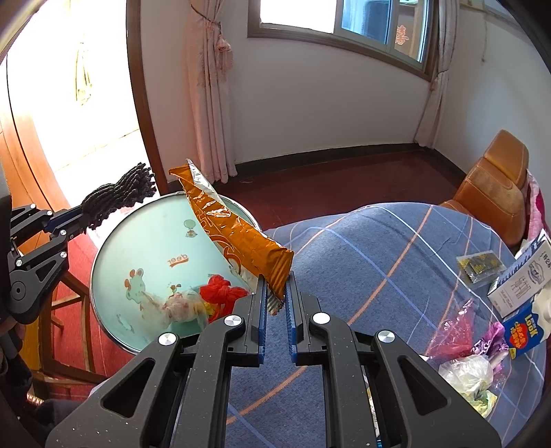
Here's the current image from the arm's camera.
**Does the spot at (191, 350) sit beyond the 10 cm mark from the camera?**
No.

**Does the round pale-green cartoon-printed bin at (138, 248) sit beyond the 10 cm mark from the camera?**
Yes.

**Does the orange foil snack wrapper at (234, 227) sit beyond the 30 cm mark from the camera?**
No.

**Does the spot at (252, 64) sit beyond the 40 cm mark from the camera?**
Yes.

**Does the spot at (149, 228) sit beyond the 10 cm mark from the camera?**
Yes.

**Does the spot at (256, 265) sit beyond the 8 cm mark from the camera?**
Yes.

